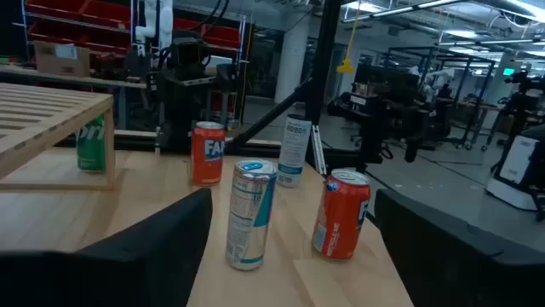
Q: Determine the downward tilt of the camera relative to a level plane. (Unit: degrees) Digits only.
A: 18
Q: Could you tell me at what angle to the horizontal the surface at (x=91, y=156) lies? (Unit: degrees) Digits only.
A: 89
